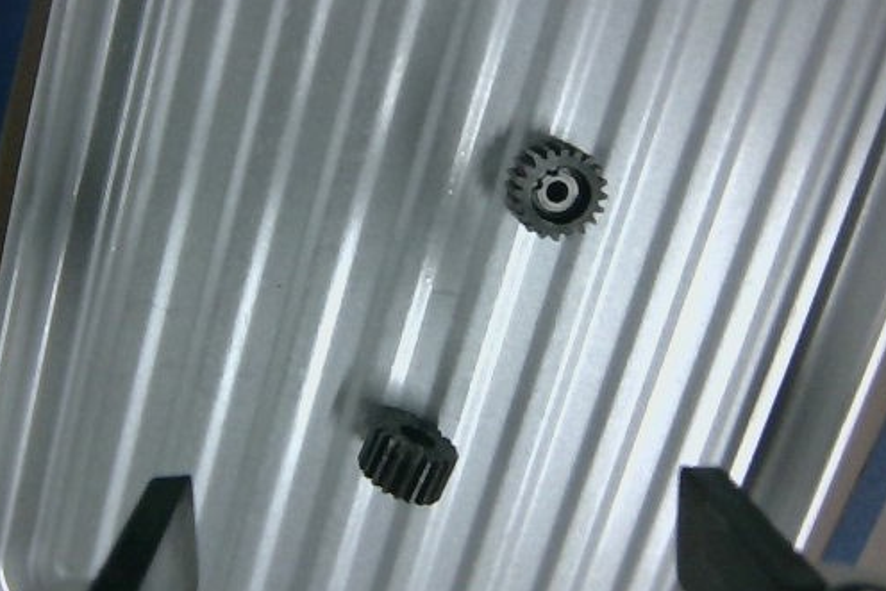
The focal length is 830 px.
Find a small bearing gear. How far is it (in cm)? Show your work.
Pixel: (554, 186)
Edges: (521, 153), (589, 222)
Size in the image = √((589 − 521)² + (222 − 153)²) = 97 px
Actual size ≈ 2.1 cm
Depth = focal length × actual size / size in the image = 830 × 2.1 / 97 = 18.0 cm
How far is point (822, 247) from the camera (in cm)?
20.0
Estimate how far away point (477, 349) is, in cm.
20.4
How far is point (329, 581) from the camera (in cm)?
21.6
